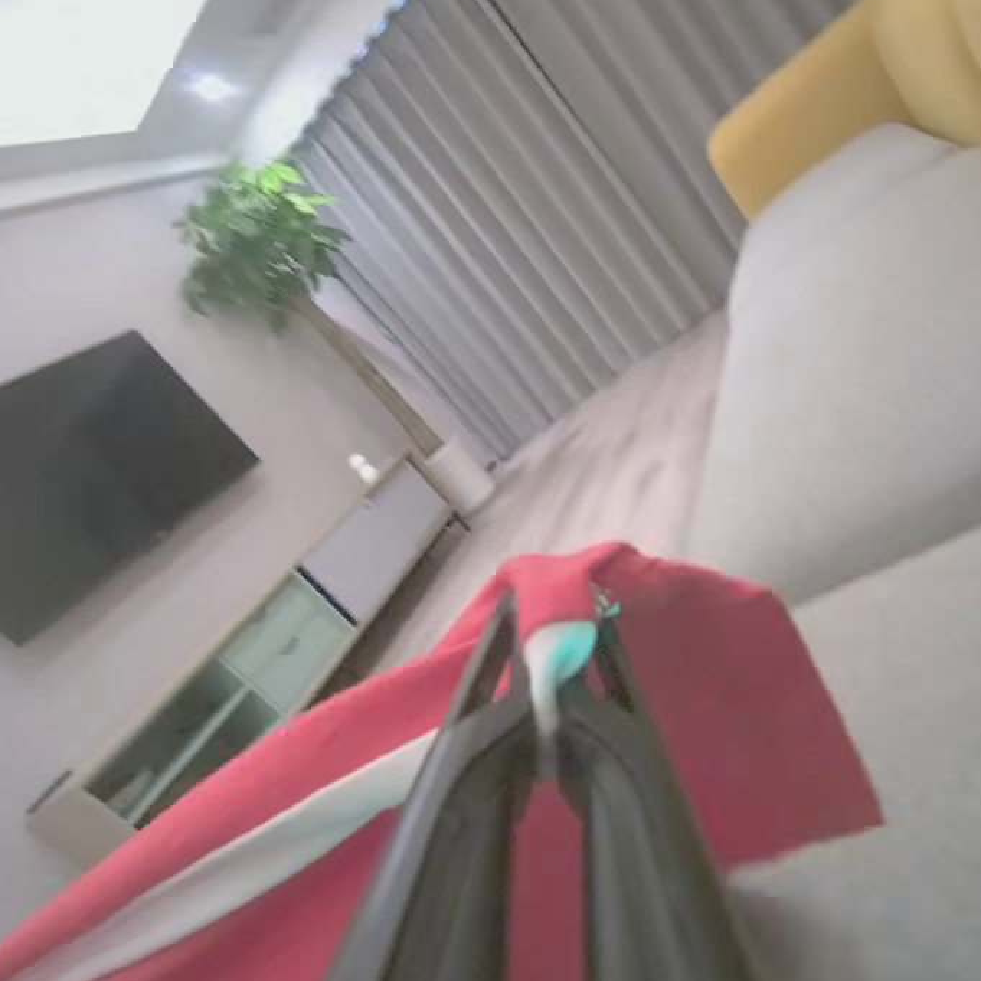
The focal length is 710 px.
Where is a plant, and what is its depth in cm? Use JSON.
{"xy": [257, 232], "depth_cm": 328.4}
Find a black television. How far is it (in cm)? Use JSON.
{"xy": [32, 484], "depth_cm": 230.3}
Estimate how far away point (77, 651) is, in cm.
225.3
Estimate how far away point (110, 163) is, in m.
3.151
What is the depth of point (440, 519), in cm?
331.5
